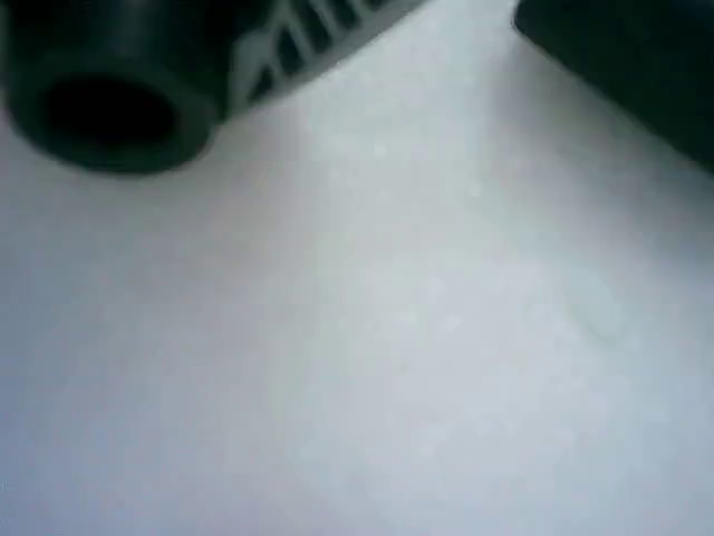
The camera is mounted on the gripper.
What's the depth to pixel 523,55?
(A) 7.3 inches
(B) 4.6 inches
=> (B) 4.6 inches
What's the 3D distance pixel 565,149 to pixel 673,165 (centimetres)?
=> 2.9 centimetres
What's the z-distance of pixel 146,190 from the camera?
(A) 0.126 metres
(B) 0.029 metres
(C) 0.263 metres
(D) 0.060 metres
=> (A) 0.126 metres
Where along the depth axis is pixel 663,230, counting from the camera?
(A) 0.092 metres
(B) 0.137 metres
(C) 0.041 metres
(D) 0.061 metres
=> (B) 0.137 metres
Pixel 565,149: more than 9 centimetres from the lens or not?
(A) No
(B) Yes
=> (B) Yes
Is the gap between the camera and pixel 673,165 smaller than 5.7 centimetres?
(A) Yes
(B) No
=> (B) No
